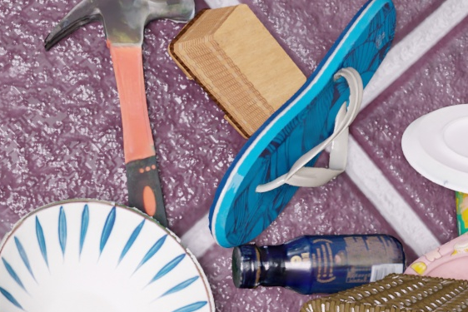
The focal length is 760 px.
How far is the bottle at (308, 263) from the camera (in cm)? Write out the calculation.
Opposite edges: (231, 266), (406, 262)
Actual size ≈ 16.3 cm
Apparent size = √((406 - 231)² + (266 - 262)²) = 175 px
Distance = focal length × actual size / apparent size = 760 × 16.3 / 175 = 70.8 cm
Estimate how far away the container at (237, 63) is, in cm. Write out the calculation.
Opposite edges: (195, 17), (277, 109)
Actual size ≈ 11.0 cm
Apparent size = √((277 - 195)² + (109 - 17)²) = 123 px
Distance = focal length × actual size / apparent size = 760 × 11.0 / 123 = 68.0 cm
